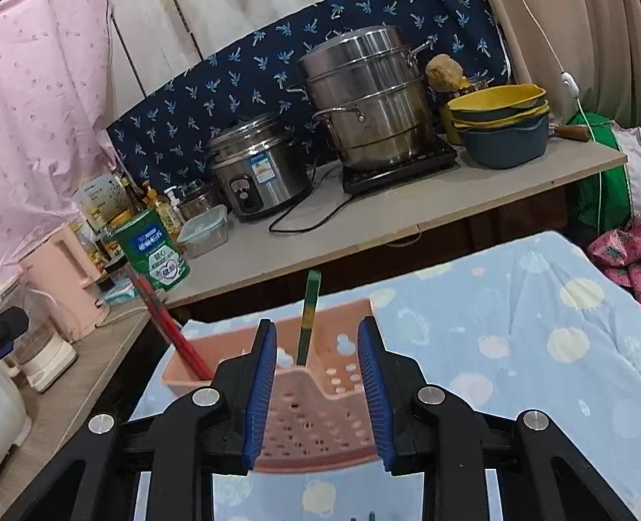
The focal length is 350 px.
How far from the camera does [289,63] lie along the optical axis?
985 mm

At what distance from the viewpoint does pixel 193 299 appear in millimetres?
724

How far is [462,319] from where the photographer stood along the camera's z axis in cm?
40.5

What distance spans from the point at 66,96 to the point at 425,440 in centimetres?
133.6

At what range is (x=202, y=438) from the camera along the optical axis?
68 mm

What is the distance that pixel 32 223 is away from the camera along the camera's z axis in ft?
2.486

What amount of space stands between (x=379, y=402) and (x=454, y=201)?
2.008 ft

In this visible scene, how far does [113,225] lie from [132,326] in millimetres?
572

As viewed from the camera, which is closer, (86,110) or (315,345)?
(315,345)

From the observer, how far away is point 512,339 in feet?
1.126

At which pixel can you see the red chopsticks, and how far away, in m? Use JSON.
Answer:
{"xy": [170, 327], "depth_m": 0.303}

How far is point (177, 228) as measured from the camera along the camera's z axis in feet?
3.621

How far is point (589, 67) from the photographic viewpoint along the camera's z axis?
0.744 meters

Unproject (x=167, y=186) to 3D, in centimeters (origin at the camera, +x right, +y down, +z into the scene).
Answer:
(-60.7, -28.8, 127.9)

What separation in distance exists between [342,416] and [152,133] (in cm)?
123.4

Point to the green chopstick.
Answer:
(309, 316)

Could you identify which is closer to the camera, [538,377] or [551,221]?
[538,377]

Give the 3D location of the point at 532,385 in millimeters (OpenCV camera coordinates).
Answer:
(206, 124, 284)
